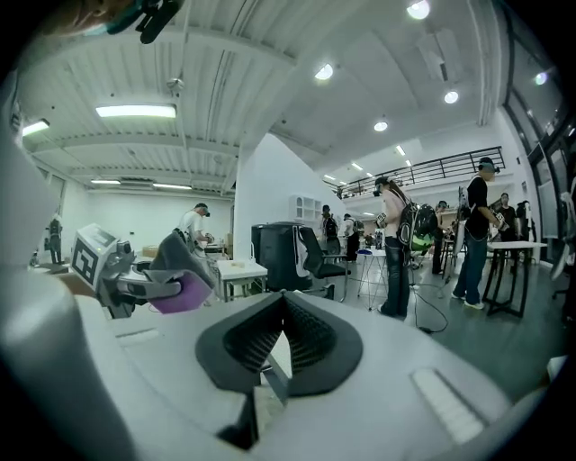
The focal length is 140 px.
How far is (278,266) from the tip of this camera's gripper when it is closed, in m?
1.747

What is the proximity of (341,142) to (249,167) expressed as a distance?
20.596 feet

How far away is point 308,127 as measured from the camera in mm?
5281

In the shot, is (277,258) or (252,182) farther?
(252,182)

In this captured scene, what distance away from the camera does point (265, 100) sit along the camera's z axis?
4.261 ft

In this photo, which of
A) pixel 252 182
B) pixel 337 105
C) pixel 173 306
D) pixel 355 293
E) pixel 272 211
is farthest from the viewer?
pixel 337 105

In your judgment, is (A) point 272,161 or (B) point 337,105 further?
(B) point 337,105

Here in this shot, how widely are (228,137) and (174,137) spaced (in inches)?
41.38

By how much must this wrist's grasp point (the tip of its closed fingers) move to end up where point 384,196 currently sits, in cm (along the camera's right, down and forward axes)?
(106.6, -36.2, 112.5)

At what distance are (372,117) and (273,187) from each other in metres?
5.308

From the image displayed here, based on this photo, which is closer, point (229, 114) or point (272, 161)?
point (229, 114)

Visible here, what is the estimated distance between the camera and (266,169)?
122.52 inches

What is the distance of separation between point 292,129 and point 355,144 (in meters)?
3.190

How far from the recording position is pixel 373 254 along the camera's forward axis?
1.387 meters

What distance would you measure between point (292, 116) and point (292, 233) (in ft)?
17.416

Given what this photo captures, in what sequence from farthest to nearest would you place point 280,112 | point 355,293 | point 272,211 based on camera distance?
1. point 272,211
2. point 355,293
3. point 280,112

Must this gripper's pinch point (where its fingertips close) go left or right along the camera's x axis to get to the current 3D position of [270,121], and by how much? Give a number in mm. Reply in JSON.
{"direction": "left", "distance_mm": 175}

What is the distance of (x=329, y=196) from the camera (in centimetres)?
426.2

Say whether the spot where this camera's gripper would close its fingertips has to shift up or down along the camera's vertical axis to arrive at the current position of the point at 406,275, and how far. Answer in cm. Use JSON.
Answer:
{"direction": "down", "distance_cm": 45.7}

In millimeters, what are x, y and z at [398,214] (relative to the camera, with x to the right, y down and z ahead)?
(1147, -114, 1136)

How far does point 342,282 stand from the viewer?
2.317 metres

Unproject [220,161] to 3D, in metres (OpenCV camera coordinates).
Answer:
(-1.585, -1.595, 3.018)

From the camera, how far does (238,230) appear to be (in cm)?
205.8

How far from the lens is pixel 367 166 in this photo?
21.956ft

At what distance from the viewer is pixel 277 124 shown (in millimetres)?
5145

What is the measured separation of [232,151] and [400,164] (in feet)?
24.785

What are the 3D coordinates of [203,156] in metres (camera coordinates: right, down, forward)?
(-1.860, -1.620, 2.698)
